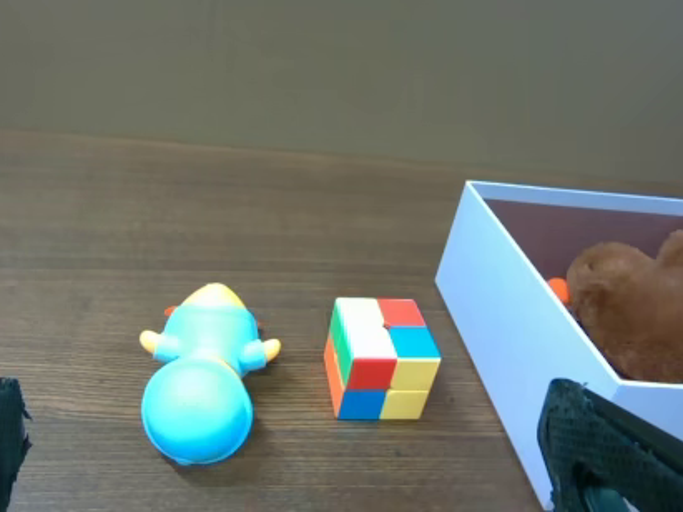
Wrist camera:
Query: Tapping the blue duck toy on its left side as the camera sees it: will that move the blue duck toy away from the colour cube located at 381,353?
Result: No.
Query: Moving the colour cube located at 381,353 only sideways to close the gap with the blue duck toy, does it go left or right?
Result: Left.
